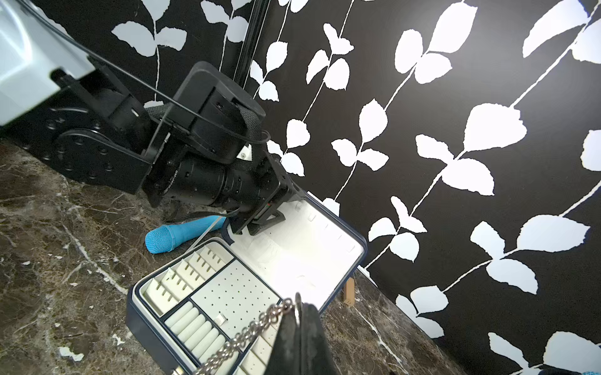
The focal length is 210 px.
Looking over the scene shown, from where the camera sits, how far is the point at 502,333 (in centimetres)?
49.1

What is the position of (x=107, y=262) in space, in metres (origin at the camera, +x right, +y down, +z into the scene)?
(-0.319, 0.109, 0.352)

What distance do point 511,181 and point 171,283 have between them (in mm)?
661

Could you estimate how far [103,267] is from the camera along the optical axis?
344 millimetres

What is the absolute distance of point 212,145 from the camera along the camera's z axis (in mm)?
170

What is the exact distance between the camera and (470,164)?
47.0 centimetres

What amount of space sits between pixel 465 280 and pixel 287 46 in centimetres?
78.7

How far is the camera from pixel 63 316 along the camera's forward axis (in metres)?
0.282

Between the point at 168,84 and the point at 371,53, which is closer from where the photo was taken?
the point at 371,53

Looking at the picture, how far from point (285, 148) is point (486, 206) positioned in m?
0.564

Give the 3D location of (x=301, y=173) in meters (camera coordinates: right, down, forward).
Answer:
(0.015, -0.062, 0.715)

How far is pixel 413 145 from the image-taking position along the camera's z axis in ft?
1.726

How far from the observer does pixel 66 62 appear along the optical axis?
0.467 ft

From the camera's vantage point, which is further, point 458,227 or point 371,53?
point 371,53

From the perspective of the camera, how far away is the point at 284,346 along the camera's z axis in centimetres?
6.6

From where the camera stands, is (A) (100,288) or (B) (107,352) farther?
(A) (100,288)

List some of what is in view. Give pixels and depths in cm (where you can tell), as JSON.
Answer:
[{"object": "silvery jewelry chain", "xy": [247, 333]}, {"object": "compartmented tray", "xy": [234, 292], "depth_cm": 33.8}, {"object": "small wooden block", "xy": [350, 290]}]

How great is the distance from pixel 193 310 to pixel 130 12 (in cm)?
61.8
